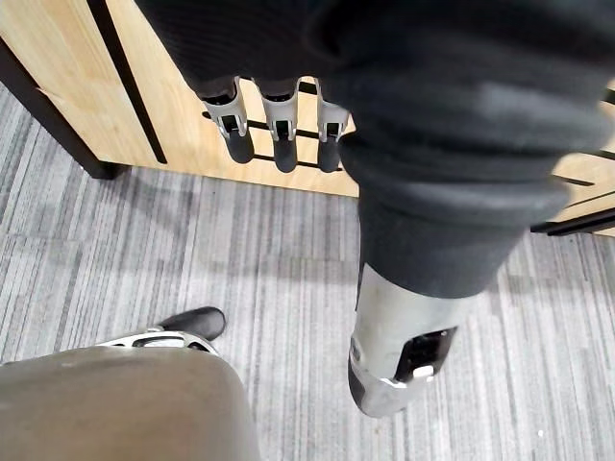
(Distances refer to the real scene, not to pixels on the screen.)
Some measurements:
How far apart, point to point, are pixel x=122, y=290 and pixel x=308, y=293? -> 0.359 meters
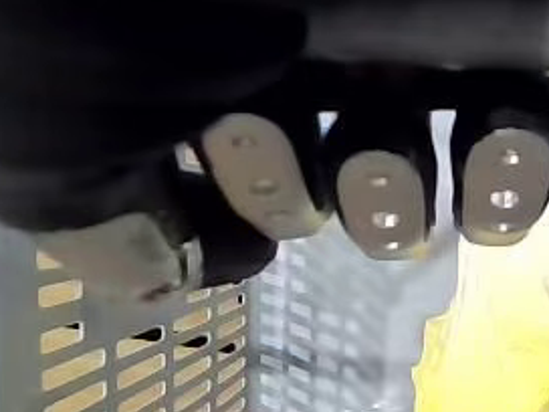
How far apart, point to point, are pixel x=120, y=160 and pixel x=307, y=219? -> 0.033 meters
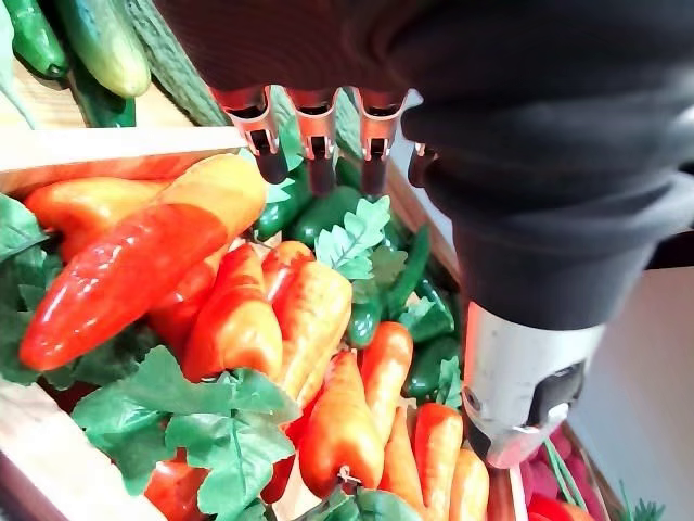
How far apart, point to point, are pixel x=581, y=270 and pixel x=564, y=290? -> 0.005 meters
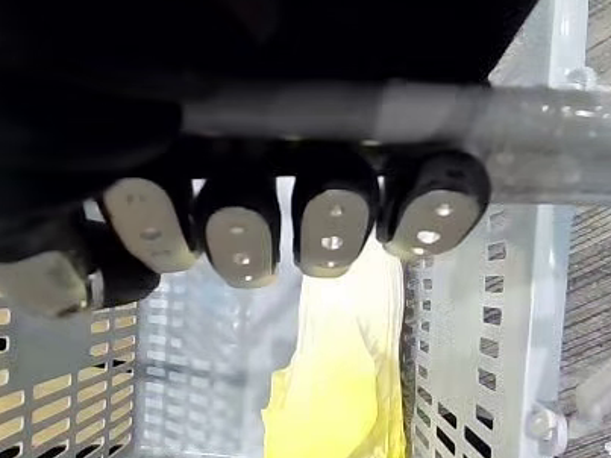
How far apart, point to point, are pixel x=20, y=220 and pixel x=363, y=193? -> 0.053 meters
